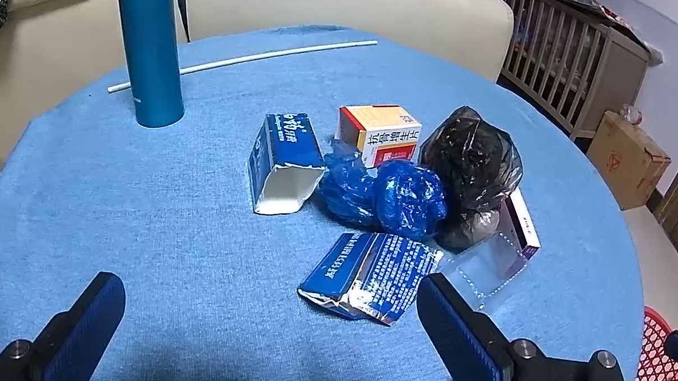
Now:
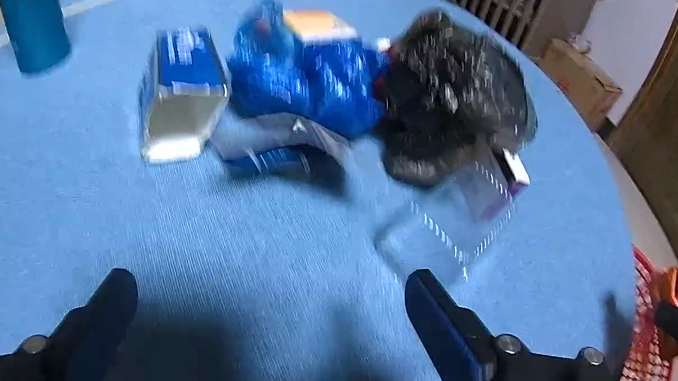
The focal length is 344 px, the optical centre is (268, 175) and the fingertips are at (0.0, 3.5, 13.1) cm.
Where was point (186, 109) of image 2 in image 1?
[292, 177]
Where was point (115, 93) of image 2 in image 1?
[228, 156]
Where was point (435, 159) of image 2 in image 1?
[467, 224]
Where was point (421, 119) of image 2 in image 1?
[455, 191]
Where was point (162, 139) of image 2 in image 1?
[271, 197]
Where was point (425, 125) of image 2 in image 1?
[459, 196]
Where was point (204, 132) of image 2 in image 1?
[303, 195]
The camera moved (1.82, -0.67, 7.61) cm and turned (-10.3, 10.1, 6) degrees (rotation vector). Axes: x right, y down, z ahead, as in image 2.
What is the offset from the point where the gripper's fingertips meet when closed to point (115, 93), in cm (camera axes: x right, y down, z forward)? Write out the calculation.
In image 1: (228, 156)
Lens distortion: too large to triangulate
Estimated depth ~ 25.5 cm
Right of the camera ~ -12.4 cm
Down from the camera ~ -6.7 cm
From the fingertips = (right, down, depth) - fingertips = (-12.4, -6.7, 25.5) - (0.0, 3.5, 13.1) = (-12.4, -10.2, 12.4) cm
Is that point where the fingertips would close? no
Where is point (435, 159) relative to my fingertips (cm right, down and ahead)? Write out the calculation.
In image 1: (467, 224)
Lens distortion: too large to triangulate
Estimated depth ~ 18.0 cm
Right of the camera ~ 9.6 cm
Down from the camera ~ -0.9 cm
From the fingertips = (right, down, depth) - fingertips = (9.6, -0.9, 18.0) - (0.0, 3.5, 13.1) = (9.6, -4.4, 4.9) cm
Is that point where the fingertips would close? no
